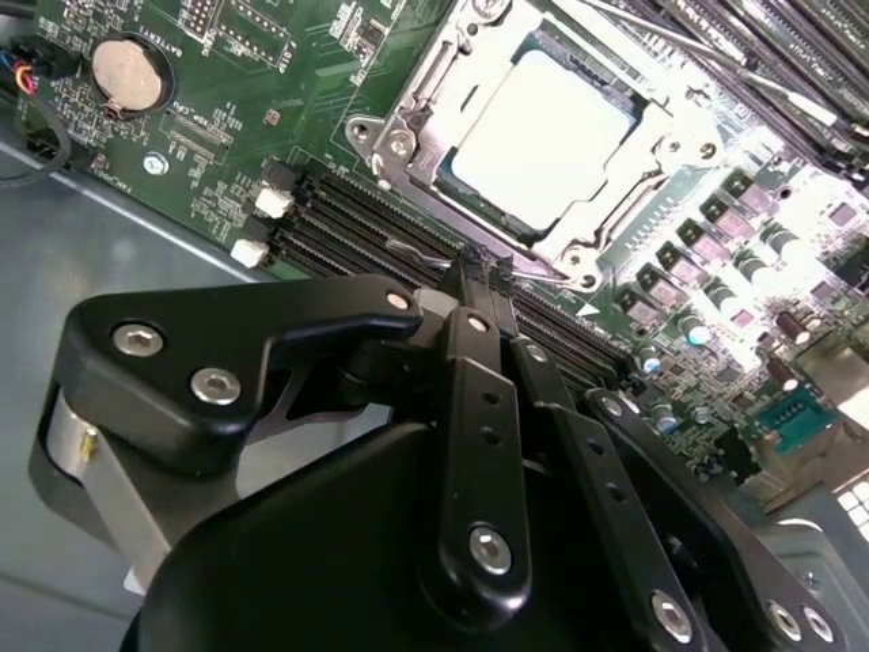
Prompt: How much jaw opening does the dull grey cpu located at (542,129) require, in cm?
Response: roughly 4.3 cm

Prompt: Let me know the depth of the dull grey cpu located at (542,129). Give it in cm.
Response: 15.9 cm or so.

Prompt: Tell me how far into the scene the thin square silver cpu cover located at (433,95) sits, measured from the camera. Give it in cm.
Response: 15.7 cm, roughly.

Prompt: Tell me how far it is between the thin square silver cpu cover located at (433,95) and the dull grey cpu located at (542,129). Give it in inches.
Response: ~1.3 in

